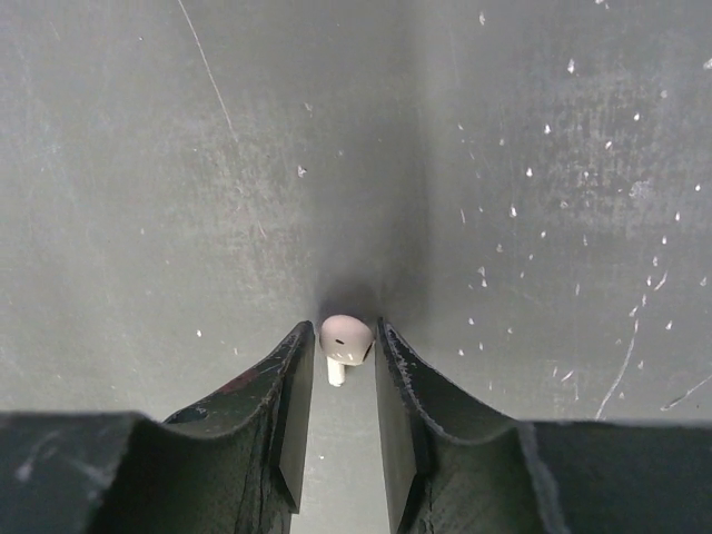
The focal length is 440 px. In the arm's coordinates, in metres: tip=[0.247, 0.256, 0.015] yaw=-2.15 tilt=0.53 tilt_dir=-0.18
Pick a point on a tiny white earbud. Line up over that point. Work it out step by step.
Tiny white earbud: at (345, 338)
Spot straight below the gripper: (345, 327)
Gap right in the image ≈ 0.000 m
Gap up in the image ≈ -0.004 m
Image right, in the arm's axes = (cos(yaw), sin(yaw)) = (cos(-2.15), sin(-2.15)) = (-0.547, -0.837)
Image up, in the arm's axes = (-sin(yaw), cos(yaw)) = (0.837, -0.547)
Move = gap right × image right + gap up × image up = 0.000 × (-0.547, -0.837) + (-0.004) × (0.837, -0.547) = (-0.003, 0.002) m
Goal = tip + move = (0.247, 0.256) + (-0.003, 0.002) = (0.244, 0.258) m
Distance to move = √((-0.003)² + 0.002²) = 0.004 m
Lined up to begin with (within 0.02 m)? 0.004 < 0.02, so yes
